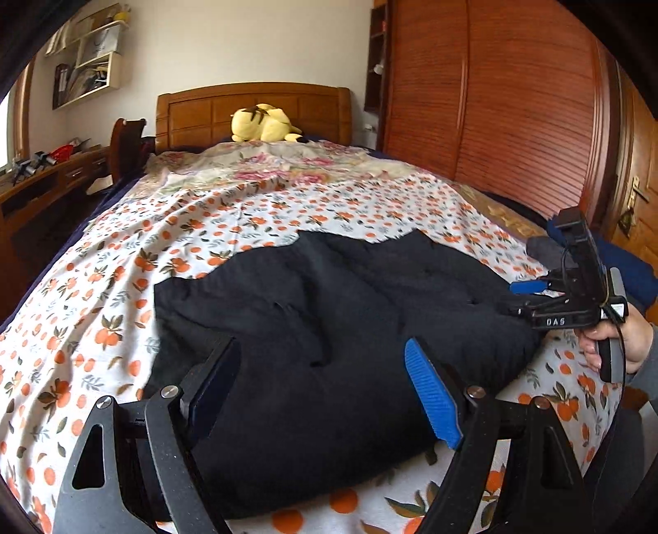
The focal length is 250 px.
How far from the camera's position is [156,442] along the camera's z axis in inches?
1.82

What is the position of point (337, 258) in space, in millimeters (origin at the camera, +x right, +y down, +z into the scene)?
(18, -27, 353)

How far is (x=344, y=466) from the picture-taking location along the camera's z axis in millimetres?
136

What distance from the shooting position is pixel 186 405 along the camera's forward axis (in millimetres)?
64

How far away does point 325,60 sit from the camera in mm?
1410

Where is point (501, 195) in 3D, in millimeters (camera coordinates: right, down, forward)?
(657, -305, 741)

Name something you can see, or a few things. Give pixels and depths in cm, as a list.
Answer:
- orange-print bedsheet (123, 295): 26.6 cm
- wooden wardrobe (494, 102): 68.4 cm
- wooden headboard (195, 115): 128.1 cm
- yellow plush toy (262, 123): 131.8 cm
- black garment (329, 313): 27.6 cm

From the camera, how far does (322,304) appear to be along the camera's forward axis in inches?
11.30

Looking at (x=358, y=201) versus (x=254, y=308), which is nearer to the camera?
(x=254, y=308)

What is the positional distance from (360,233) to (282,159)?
32.04 inches

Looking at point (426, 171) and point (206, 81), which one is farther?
point (206, 81)

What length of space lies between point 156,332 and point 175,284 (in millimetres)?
81

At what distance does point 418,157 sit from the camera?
1273mm

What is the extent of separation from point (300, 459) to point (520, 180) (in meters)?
1.075

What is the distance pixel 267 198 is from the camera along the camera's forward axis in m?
0.631

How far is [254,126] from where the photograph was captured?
130.7cm

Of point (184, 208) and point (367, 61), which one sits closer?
point (184, 208)

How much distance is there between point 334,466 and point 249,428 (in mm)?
66
